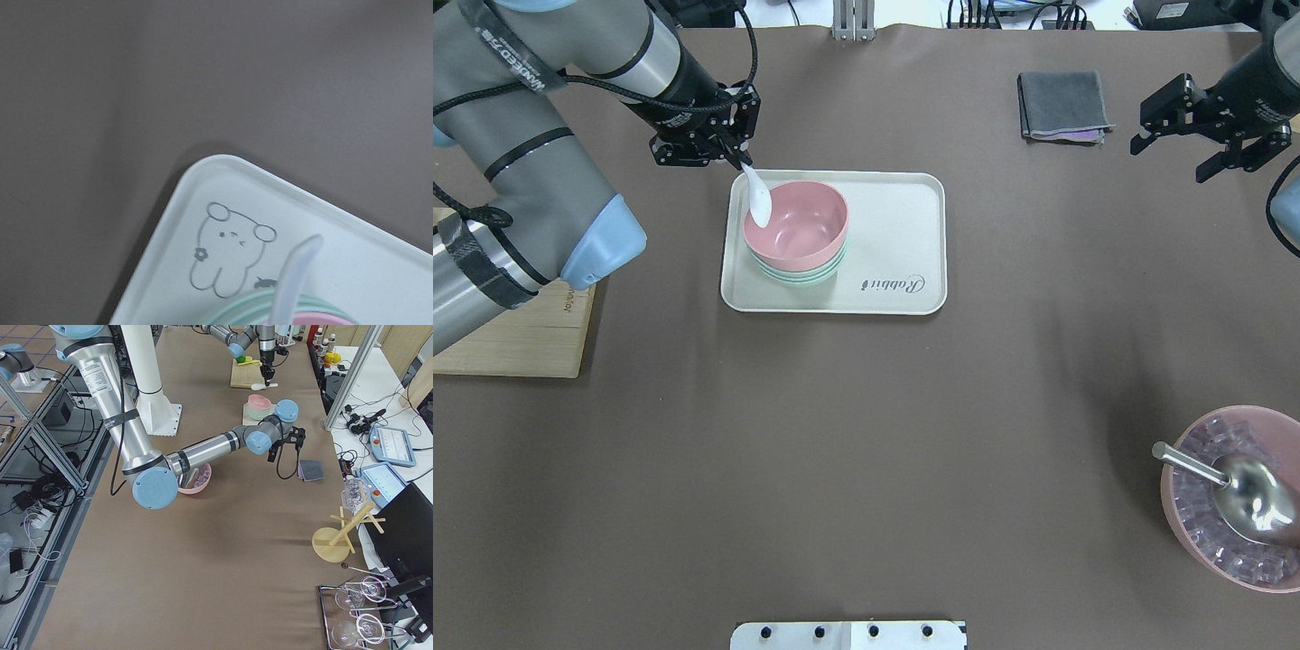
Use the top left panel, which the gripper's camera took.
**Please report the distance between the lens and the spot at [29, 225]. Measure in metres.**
0.293 metres

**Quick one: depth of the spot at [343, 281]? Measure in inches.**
13.8 inches

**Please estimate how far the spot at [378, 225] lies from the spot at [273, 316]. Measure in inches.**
6.2 inches

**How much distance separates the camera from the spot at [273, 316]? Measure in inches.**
9.8 inches

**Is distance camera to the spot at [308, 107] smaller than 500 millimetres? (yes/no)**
yes

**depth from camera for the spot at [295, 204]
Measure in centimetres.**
34.1 centimetres

